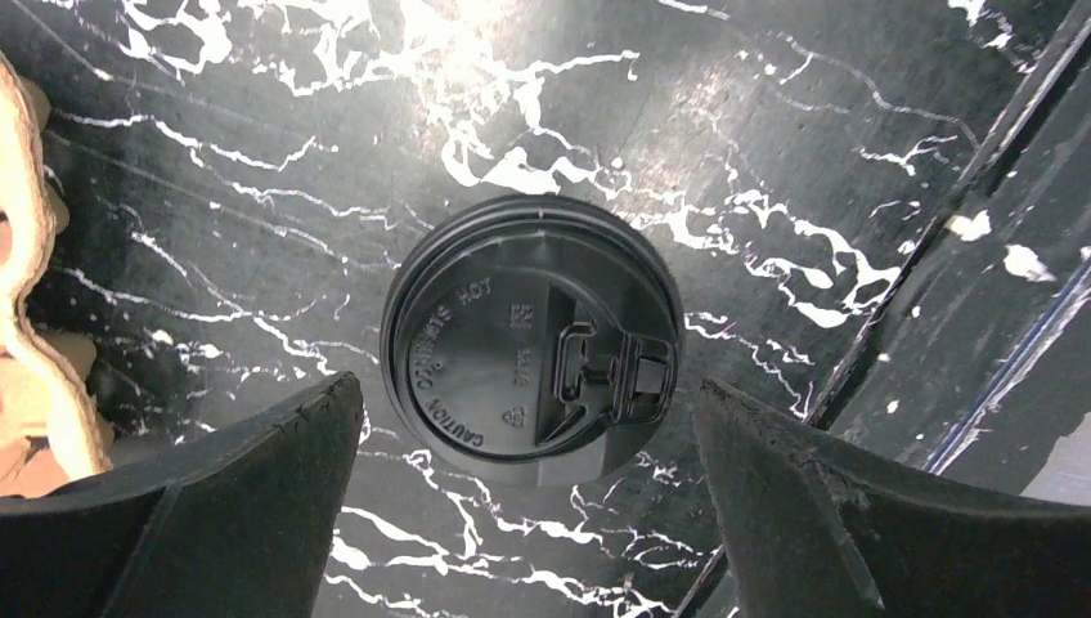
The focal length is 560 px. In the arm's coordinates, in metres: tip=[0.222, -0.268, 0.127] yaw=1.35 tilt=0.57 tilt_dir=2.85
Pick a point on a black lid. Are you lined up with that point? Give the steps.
Black lid: pixel (531, 316)
Where the gripper would land: (526, 373)
Gap right in the image ≈ 0.001 m
Gap up in the image ≈ 0.017 m
Image right, in the arm's axes = (cos(yaw), sin(yaw)) = (cos(1.35), sin(1.35)) = (0.219, 0.976)
Image up, in the arm's axes = (-sin(yaw), cos(yaw)) = (-0.976, 0.219)
Move = gap right × image right + gap up × image up = 0.001 × (0.219, 0.976) + 0.017 × (-0.976, 0.219) = (-0.016, 0.005) m
Goal = tip + move = (0.222, -0.268) + (-0.016, 0.005) = (0.206, -0.263) m
Length of the move = √((-0.016)² + 0.005²) = 0.017 m
Lined up (within 0.02 m)? 0.017 < 0.02, so yes
